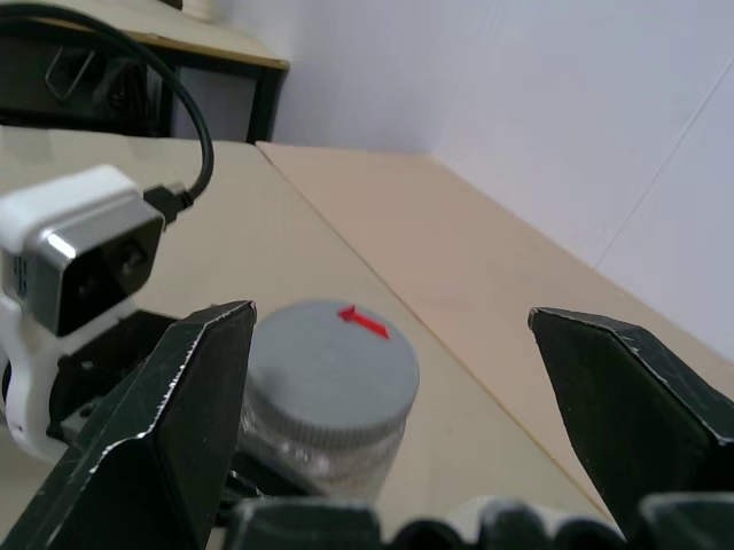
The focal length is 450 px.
distance camera to the point at column 30, row 215: 5 in
the point at column 162, row 368 or the point at column 236, row 409 nearer camera: the point at column 162, row 368
lens-to-point at column 79, row 201 distance: 5 in
the point at column 579, row 453/the point at column 32, row 343 farther from lens: the point at column 32, row 343
the point at column 655, row 340 distance to camera: 3 in
the point at column 162, row 368 → the point at column 30, row 215 length: 4 in
Euclidean distance the point at column 655, row 340 to the point at column 236, row 409: 3 in
Euclidean the point at column 79, row 201–the point at column 32, row 343: 2 in
